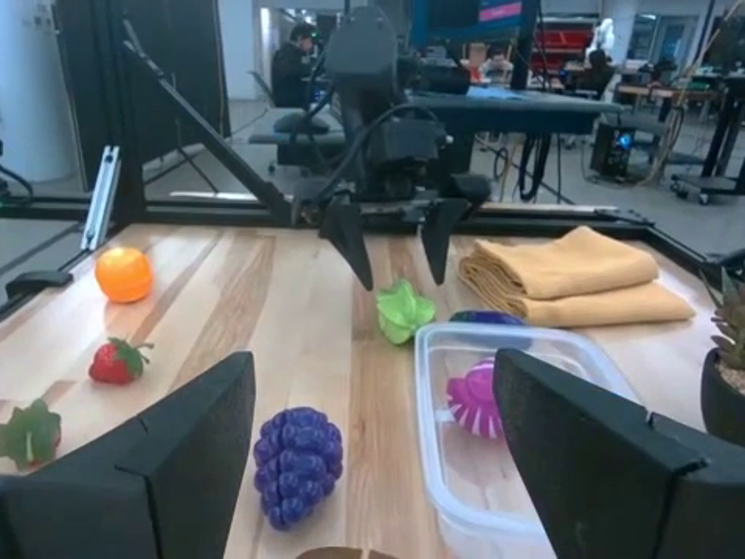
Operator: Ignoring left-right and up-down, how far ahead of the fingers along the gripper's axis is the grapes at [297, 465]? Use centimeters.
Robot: Approx. 11.3 cm
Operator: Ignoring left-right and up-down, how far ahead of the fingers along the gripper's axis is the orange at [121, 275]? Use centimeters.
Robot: Approx. 36.0 cm
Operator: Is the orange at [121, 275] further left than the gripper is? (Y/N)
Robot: Y
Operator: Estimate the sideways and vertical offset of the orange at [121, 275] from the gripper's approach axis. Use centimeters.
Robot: Left 20.9 cm; down 10.8 cm
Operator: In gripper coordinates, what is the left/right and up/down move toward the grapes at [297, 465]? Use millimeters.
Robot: Left 26 mm; down 121 mm
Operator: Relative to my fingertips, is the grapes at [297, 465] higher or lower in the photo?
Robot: Lower
